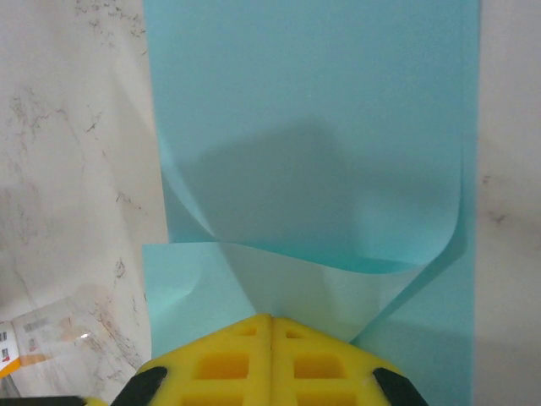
When the spot at (150, 354) and the spot at (277, 30) are compared by camera distance, the farther is the spot at (150, 354).
Seen from the camera, the spot at (173, 124) lies at a depth of 0.114 metres.
Relative to the camera, the spot at (154, 198) sits at a depth of 0.131 metres.
In this image, the depth of the spot at (463, 379) is roughly 0.062 metres.
The spot at (439, 342) appears at a camera distance of 0.064 metres.
From the lens, the spot at (216, 46) is about 0.094 metres away.
